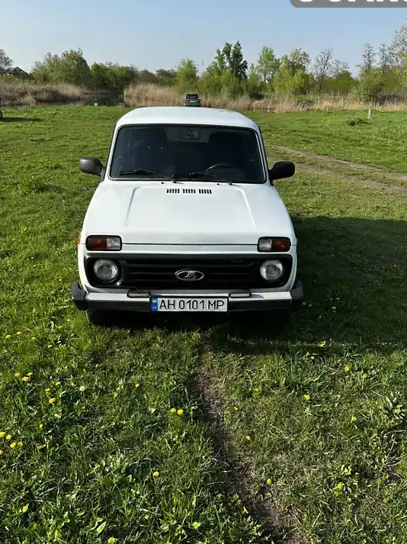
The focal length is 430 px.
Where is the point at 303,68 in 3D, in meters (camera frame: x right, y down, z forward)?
(14.23, -28.90, 59.94)

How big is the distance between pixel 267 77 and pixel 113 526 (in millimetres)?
64214

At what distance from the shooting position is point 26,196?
27.4 ft

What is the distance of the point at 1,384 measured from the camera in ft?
10.3

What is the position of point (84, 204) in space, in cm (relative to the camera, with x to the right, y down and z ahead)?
(-221, -126, 791)

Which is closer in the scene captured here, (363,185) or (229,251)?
(229,251)

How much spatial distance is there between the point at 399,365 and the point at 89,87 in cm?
5663

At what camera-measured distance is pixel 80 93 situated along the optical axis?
135 ft

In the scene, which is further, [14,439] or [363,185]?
[363,185]

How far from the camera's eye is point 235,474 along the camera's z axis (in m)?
2.54

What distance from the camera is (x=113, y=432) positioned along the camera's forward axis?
2.77 metres

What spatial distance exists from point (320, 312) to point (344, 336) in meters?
0.45

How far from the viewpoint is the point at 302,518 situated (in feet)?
7.54

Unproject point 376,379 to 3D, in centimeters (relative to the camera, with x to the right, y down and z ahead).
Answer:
(135, 84, 335)

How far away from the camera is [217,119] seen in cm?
455

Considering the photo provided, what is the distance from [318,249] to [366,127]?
1735 centimetres

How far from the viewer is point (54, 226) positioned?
6577mm

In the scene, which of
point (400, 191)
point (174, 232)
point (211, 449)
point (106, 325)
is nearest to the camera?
point (211, 449)

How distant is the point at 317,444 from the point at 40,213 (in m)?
6.13

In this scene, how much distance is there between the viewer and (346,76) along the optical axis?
200ft

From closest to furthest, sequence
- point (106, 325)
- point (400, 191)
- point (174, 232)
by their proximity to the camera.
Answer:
1. point (174, 232)
2. point (106, 325)
3. point (400, 191)

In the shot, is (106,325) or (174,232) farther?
(106,325)

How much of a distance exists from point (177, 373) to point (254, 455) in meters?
0.91
